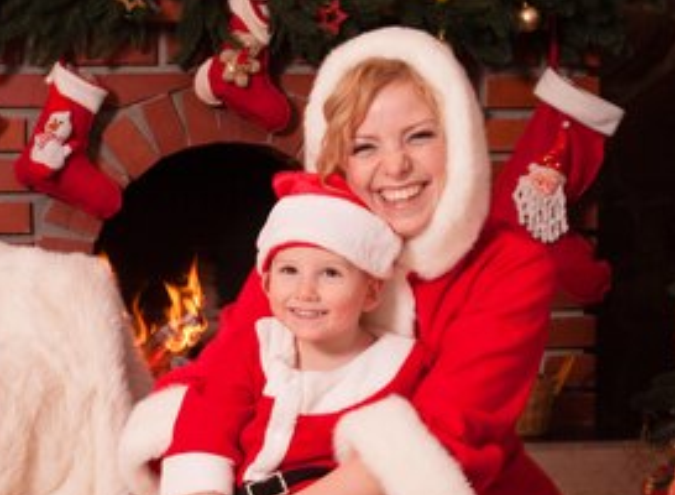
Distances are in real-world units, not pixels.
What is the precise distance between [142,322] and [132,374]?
1.24 metres

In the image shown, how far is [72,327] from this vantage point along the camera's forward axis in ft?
7.37

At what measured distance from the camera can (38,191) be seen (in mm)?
3153

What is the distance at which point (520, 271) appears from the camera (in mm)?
1999

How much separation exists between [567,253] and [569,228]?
0.37ft

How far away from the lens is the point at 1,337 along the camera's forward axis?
7.34ft

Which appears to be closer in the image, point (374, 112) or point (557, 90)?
point (374, 112)

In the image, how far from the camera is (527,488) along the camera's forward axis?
2.07 metres

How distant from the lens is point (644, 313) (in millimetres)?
4297

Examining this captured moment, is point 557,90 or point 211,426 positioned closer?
point 211,426

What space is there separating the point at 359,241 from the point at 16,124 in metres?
1.48

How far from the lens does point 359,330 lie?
2.02 meters

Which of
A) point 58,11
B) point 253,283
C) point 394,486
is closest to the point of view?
point 394,486

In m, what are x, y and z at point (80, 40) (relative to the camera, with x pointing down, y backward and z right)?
(-0.45, -3.07, -0.56)

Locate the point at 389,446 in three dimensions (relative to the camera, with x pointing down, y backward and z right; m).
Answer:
(0.26, -1.82, 0.07)

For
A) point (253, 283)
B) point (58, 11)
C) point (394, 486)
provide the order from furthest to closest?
point (58, 11) → point (253, 283) → point (394, 486)

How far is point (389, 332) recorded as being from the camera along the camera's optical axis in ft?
6.62

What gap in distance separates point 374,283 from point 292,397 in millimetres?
195

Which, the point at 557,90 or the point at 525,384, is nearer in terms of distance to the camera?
the point at 525,384

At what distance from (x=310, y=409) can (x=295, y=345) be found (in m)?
0.10

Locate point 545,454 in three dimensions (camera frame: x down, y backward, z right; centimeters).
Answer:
(46, -312, 46)

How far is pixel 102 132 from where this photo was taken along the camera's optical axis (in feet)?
10.4

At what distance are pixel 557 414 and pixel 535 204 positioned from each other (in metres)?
0.56
